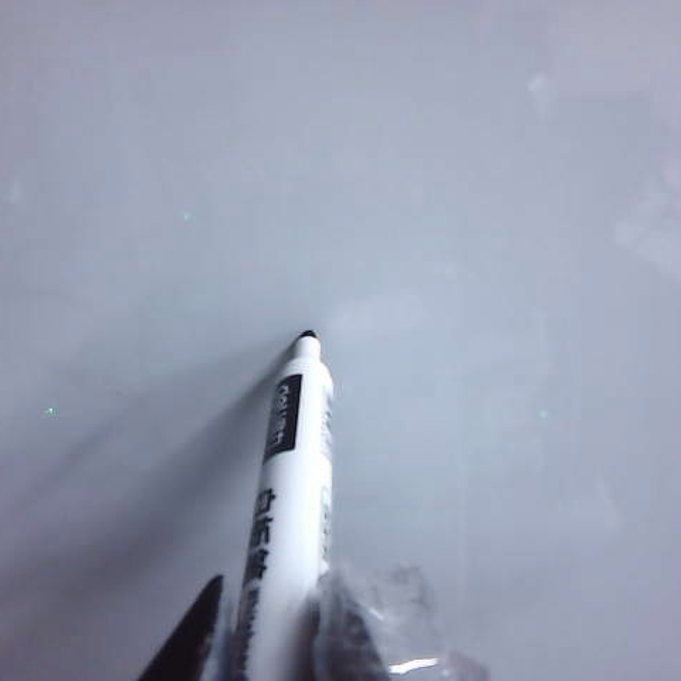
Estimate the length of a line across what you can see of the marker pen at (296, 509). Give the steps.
Physical span: about 1.4 cm
Edges: (255, 503), (329, 514)
Span in the image = sqrt((329 - 255)^2 + (514 - 503)^2) = 75 px
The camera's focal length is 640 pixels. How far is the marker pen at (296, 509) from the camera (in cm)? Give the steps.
Distance = focal length * physical span / span in the image = 640 * 1.4 / 75 = 11.9 cm
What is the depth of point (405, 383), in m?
0.188
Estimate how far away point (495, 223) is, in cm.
17.2
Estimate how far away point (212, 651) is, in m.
0.082
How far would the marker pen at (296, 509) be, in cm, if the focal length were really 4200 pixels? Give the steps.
Distance = focal length * physical span / span in the image = 4200 * 1.4 / 75 = 78.4 cm
